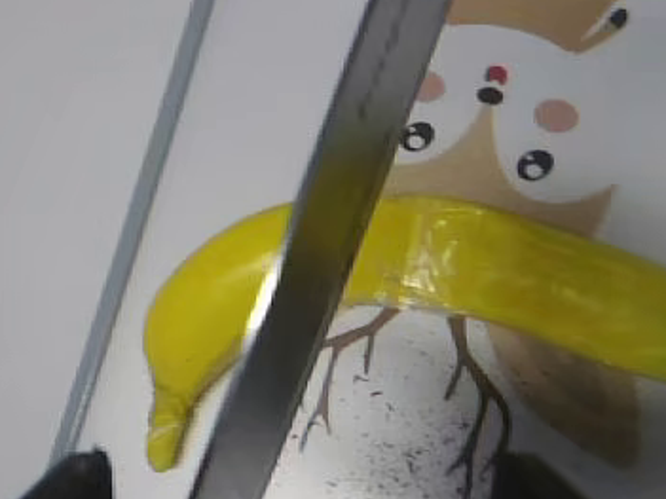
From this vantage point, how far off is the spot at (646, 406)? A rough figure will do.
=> 0.28 m
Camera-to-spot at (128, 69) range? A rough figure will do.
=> 0.34 m
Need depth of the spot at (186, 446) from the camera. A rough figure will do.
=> 0.31 m
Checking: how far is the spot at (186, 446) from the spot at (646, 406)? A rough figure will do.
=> 0.14 m
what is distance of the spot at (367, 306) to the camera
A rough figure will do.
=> 0.30 m
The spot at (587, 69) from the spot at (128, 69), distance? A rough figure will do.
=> 0.16 m
